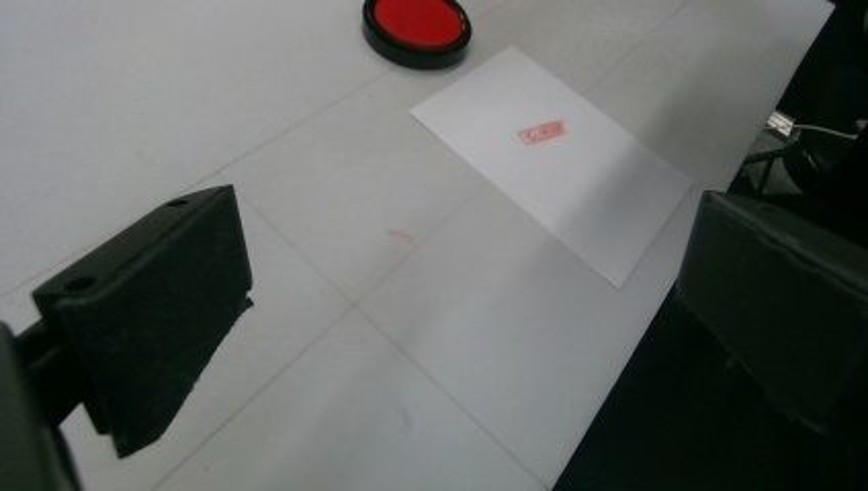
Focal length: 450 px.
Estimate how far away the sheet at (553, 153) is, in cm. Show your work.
Actual span ≈ 14.7 cm
Opposite edges: (461, 80), (655, 234)
Span in the image = √((655 - 461)² + (234 - 80)²) = 248 px
Distance = focal length × actual span / span in the image = 450 × 14.7 / 248 = 26.7 cm
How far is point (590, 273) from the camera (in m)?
0.227
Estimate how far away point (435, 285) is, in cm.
20.5
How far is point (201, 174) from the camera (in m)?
0.206
